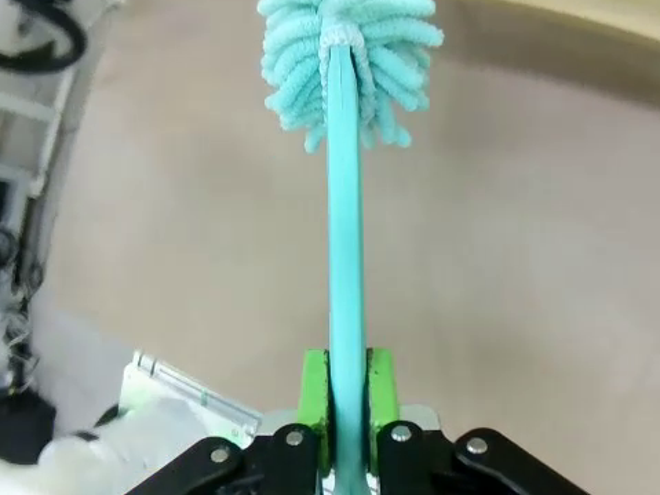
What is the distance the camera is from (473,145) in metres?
0.454

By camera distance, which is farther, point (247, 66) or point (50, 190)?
point (50, 190)

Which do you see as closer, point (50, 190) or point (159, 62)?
point (159, 62)

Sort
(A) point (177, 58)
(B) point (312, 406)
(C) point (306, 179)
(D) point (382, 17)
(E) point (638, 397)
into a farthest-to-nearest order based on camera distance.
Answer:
1. (A) point (177, 58)
2. (C) point (306, 179)
3. (E) point (638, 397)
4. (D) point (382, 17)
5. (B) point (312, 406)

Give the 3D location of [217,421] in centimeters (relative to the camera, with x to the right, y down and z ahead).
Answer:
(-16.5, 25.7, 69.2)

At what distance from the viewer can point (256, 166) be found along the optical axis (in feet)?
1.752

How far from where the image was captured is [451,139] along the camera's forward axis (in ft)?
1.513

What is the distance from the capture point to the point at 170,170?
0.576 meters

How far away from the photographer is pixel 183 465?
0.318ft

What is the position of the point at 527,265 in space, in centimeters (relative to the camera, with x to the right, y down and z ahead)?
(18.1, 1.7, 43.3)

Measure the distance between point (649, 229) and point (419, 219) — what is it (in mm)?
223

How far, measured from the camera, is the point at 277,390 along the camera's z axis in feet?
1.690

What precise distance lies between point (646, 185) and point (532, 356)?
19.3 centimetres

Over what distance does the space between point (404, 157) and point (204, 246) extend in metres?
0.244

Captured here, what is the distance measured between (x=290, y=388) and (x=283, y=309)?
3.31 inches

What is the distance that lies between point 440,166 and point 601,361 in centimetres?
24.2

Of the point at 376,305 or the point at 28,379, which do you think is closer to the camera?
the point at 376,305

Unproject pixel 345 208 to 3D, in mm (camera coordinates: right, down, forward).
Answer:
(4, -11, 136)

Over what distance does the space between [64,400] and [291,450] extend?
2.139 metres

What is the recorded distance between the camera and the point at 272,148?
0.528 m

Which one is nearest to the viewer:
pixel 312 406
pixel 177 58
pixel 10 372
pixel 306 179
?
pixel 312 406

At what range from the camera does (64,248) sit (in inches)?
25.20

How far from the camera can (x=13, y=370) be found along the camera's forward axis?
6.153ft
